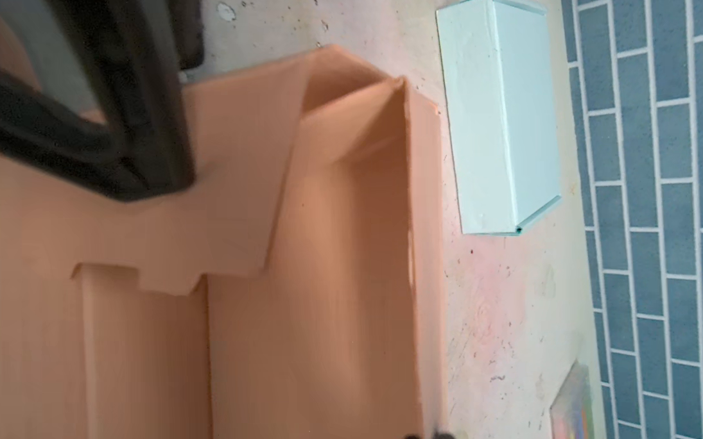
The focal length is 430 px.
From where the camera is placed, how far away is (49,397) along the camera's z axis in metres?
0.131

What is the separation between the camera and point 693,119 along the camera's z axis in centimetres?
46.3

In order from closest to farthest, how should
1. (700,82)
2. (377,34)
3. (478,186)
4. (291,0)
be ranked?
1. (291,0)
2. (377,34)
3. (478,186)
4. (700,82)

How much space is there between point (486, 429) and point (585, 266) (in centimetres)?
31.6

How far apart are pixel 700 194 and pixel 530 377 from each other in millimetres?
318

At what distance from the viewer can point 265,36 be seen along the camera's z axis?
0.646 ft

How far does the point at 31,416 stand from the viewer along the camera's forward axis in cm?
12.8

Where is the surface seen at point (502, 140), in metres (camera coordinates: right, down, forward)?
(0.104, -0.050, 0.283)

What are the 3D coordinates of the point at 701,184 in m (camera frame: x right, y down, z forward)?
(0.435, -0.041, 0.477)

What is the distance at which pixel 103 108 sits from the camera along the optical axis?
0.236ft

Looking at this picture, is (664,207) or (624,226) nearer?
(664,207)

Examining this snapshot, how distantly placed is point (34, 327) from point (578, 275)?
0.555 metres

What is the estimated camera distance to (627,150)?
20.61 inches

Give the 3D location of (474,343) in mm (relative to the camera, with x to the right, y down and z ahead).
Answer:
(97, 90, 328)

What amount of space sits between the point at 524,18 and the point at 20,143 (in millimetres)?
316

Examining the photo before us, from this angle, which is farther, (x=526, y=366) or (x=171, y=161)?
(x=526, y=366)

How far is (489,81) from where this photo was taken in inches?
11.00

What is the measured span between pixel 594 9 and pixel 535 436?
478 mm

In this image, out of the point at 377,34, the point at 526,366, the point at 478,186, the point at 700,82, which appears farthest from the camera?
the point at 700,82

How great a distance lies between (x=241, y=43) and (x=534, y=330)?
1.230 ft

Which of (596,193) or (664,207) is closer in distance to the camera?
(664,207)

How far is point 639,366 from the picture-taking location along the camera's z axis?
1.987 feet

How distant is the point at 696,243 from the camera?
0.501m
